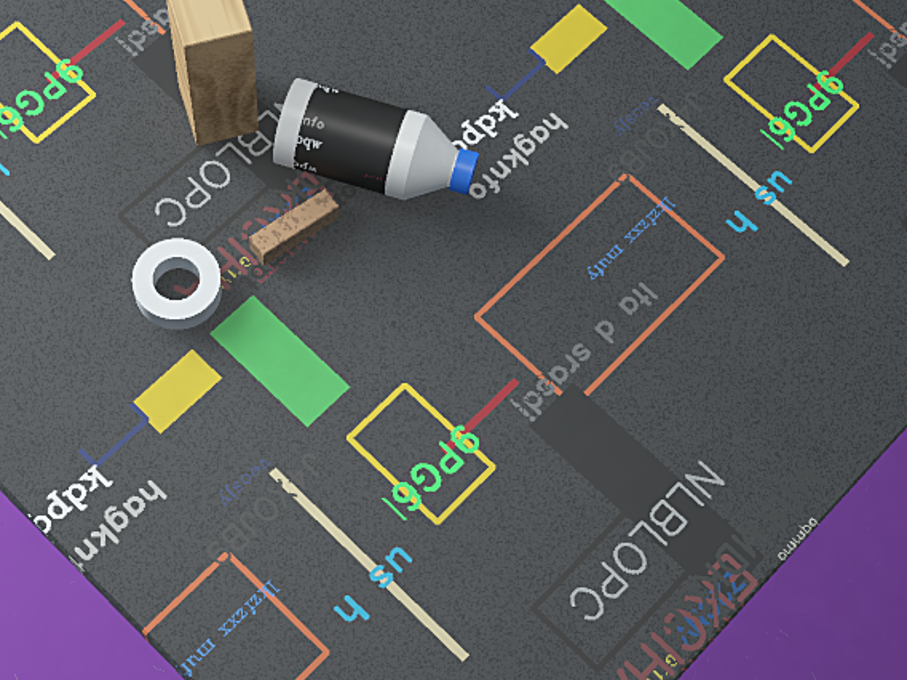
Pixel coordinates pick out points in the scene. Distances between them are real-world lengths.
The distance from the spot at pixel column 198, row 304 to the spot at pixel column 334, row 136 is 5.7 inches.
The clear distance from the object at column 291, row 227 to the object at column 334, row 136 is 0.3 inches.
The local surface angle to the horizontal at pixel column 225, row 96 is 90°.
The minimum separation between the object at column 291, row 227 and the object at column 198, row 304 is 1.1 inches.
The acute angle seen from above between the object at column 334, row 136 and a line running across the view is 16°.
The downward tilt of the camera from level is 68°.
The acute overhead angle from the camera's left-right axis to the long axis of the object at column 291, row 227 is 37°.
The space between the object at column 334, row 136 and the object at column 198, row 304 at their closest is 3.1 inches.
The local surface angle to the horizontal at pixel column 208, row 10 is 0°.
